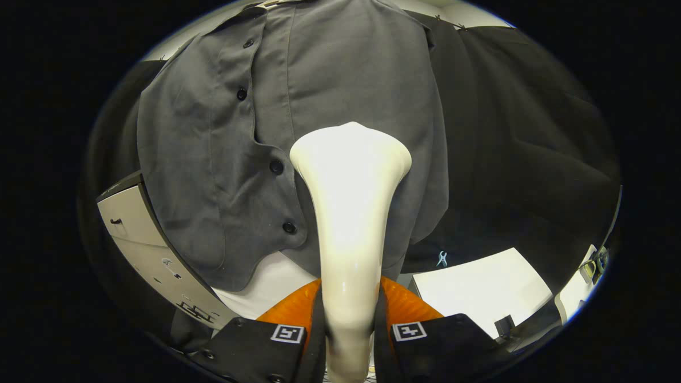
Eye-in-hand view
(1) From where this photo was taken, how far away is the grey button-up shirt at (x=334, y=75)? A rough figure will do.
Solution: 0.16 meters
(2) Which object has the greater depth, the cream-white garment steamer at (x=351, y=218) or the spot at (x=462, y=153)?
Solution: the spot at (x=462, y=153)
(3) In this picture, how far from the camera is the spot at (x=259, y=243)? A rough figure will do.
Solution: 0.21 meters
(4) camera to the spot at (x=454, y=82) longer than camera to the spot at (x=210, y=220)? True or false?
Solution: true
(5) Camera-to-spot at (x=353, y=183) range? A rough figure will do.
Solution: 0.12 meters
